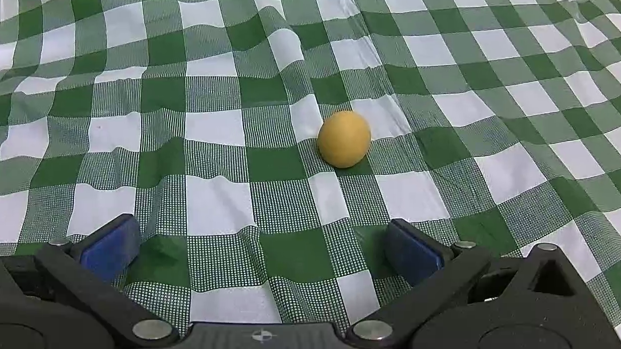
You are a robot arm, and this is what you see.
**How wide is the yellow-green fruit near column 343, row 140, so I know how far to open the claw in centimetres? Number only.**
2.3

**When you look at this photo, can you tell me which of the two, the yellow-green fruit near column 343, row 140 or the checked cloth near column 123, row 5, is positioned farther away from the camera that took it?**
checked cloth

**How far apart, point to point, are the yellow-green fruit near column 343, row 140 and the checked cloth near column 123, row 5 in centimetres? Number only.**
19.3

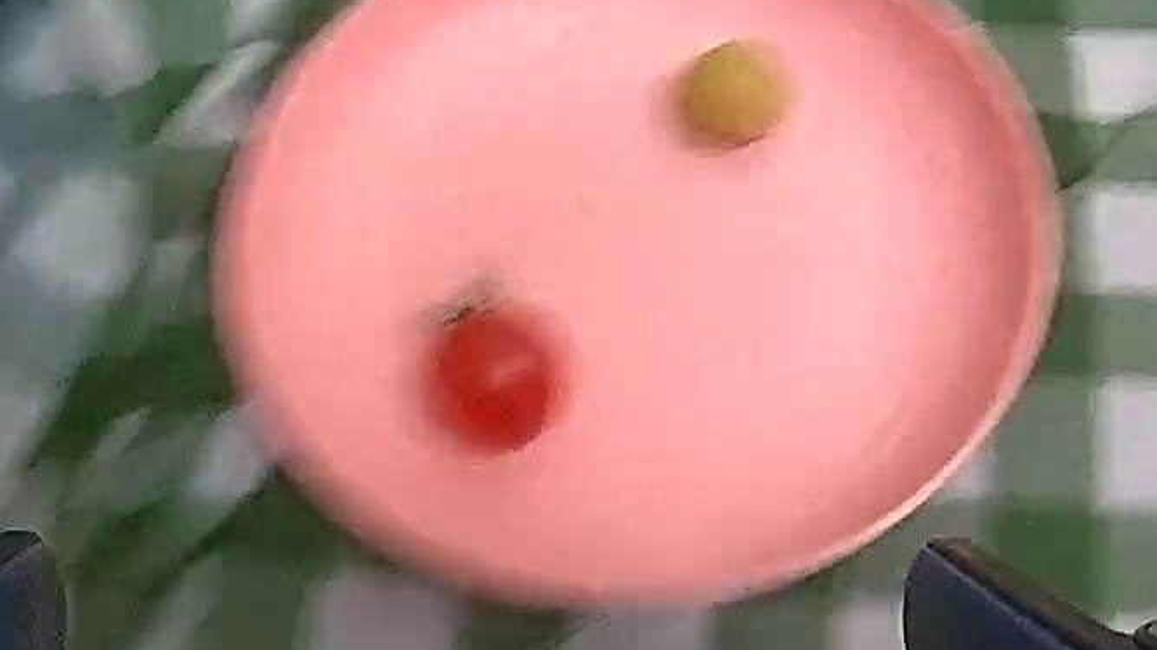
**How wide is the red cherry tomato near column 493, row 356, so I know how far to open the claw in centimetres? Number only.**
2.9

**How far apart, point to point, are the pink plate near column 802, row 323 and the yellow-green fruit near column 734, row 97 in centimetres? Number only.**
6.1

